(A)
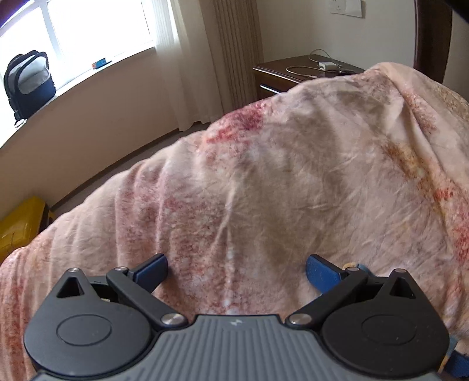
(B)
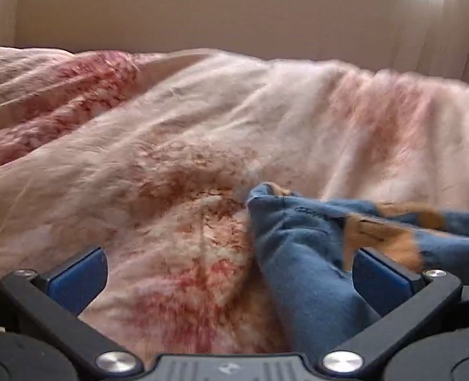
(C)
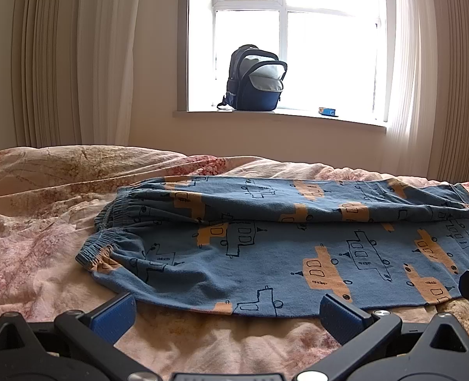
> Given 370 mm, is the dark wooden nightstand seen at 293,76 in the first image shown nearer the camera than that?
Nope.
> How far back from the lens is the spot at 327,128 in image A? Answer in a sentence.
The camera is separated from the spot at 327,128 in image A by 186 mm.
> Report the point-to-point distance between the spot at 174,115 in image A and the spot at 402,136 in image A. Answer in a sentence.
The Euclidean distance from the spot at 174,115 in image A to the spot at 402,136 in image A measures 1312 mm.
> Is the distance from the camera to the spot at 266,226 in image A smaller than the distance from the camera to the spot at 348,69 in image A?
Yep.
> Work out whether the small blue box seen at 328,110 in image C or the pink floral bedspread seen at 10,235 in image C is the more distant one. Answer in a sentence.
Looking at the small blue box seen at 328,110 in image C and the pink floral bedspread seen at 10,235 in image C, the one further back is the small blue box.
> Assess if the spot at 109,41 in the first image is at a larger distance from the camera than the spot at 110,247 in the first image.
Yep.
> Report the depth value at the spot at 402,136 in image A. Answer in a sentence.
Seen from the camera, the spot at 402,136 in image A lies at a depth of 191 mm.
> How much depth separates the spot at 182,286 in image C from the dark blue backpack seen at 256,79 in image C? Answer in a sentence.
Subtracting the depth of the spot at 182,286 in image C from that of the dark blue backpack seen at 256,79 in image C gives 1402 mm.
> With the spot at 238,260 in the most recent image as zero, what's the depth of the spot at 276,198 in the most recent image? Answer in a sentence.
Measured from the camera, the spot at 276,198 in the most recent image sits behind the spot at 238,260 in the most recent image by 113 mm.
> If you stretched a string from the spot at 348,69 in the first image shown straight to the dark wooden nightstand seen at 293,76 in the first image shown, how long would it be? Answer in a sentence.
From the spot at 348,69 in the first image shown to the dark wooden nightstand seen at 293,76 in the first image shown it is 228 mm.
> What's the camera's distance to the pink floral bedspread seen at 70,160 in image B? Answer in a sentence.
The pink floral bedspread seen at 70,160 in image B sits 232 mm from the camera.
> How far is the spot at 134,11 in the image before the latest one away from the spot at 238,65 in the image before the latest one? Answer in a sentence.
The spot at 134,11 in the image before the latest one and the spot at 238,65 in the image before the latest one are 1247 mm apart.
